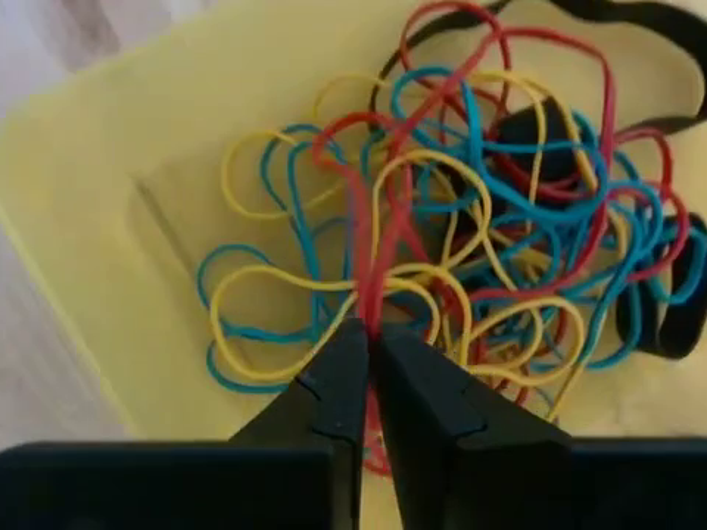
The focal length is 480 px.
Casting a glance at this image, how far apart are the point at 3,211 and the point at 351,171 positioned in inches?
4.82

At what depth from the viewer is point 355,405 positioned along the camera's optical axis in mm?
68

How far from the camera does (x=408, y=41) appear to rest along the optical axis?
183 millimetres

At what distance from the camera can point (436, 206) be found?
15.6 centimetres

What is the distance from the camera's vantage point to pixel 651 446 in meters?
0.037

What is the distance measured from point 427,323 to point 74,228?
0.128 m

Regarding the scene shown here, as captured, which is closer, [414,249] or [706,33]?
[414,249]

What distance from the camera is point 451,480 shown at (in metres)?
0.062

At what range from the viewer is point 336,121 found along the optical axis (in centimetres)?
17.4

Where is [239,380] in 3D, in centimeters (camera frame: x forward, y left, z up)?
(17.3, 4.1, -4.2)

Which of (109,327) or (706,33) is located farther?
(706,33)

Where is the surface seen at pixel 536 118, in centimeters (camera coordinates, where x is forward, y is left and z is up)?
(15.6, -5.9, 4.7)

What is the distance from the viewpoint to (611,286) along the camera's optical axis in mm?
168

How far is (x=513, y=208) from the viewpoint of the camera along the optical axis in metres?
0.156

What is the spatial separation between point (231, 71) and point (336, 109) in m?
0.041

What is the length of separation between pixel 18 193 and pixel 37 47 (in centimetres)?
5.2

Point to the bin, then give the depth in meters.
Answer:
[58,175], 0.164 meters

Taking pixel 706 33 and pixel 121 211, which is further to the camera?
pixel 706 33

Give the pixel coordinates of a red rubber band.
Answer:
(363,228)
